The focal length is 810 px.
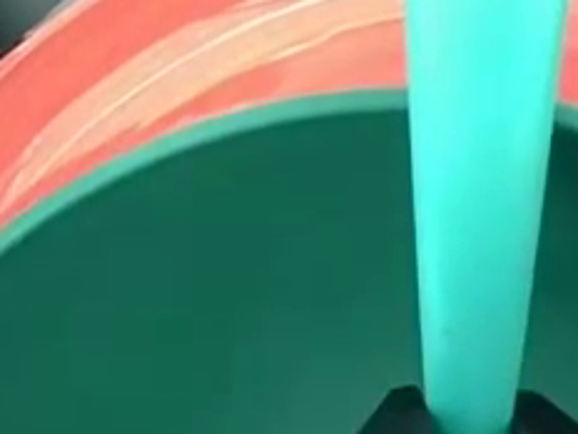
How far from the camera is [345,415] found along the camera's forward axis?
0.14 meters

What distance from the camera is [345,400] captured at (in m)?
0.14

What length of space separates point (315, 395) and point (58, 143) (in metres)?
0.09

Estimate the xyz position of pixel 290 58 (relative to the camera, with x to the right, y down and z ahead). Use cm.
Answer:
(0.1, -3.3, 17.8)

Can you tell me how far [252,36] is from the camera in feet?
0.60

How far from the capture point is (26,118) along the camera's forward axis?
18.9 cm

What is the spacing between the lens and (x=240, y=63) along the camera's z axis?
0.592 ft

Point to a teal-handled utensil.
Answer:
(484, 133)

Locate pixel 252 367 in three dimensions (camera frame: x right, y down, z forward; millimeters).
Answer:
(-6, 26, 136)

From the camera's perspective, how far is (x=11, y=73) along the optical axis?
0.19 metres

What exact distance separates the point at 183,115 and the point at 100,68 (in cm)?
2.4

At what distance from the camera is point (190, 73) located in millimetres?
183

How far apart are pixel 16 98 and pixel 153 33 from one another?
34 millimetres

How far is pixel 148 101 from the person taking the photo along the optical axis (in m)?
0.18
